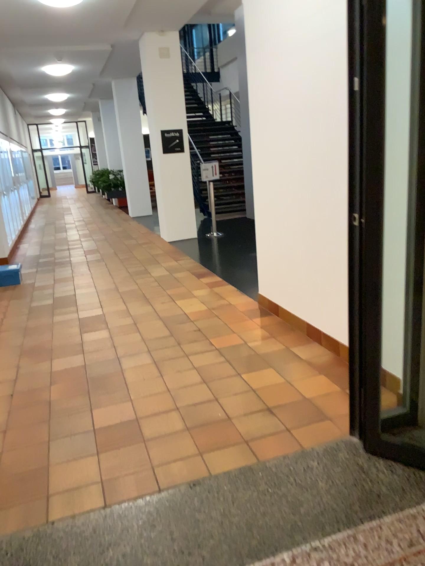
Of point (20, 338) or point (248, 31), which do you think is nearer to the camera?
point (248, 31)

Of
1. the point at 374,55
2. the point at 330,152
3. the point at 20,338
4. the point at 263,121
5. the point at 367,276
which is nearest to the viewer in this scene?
the point at 374,55

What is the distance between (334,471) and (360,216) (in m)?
1.20

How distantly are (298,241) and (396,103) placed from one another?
1.47 m

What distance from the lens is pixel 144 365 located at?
141 inches

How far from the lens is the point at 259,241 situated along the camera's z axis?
14.6ft

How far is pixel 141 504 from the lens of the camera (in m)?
2.11

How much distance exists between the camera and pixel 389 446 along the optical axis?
88.9 inches

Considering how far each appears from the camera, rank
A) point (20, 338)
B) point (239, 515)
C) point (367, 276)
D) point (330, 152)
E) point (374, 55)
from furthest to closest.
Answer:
point (20, 338) > point (330, 152) > point (367, 276) > point (239, 515) > point (374, 55)

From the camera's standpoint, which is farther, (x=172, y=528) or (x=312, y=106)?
(x=312, y=106)

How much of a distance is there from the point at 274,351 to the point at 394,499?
5.52 feet

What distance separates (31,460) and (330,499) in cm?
155

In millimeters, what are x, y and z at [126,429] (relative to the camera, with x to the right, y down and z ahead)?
(-493, 879, 2705)

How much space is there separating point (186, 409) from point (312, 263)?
4.87 ft

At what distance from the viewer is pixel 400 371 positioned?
9.25 ft

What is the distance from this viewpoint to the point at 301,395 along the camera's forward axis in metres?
2.91

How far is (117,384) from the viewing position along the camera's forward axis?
329 cm

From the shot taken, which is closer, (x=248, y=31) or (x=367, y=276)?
(x=367, y=276)

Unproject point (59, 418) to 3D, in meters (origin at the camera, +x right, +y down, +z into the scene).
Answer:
(-0.94, 0.87, 2.89)

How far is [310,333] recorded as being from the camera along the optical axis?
3850mm

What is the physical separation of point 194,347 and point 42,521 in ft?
6.41

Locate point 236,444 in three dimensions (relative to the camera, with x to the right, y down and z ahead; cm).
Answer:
(13, 89, 247)

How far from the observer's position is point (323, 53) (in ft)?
9.90
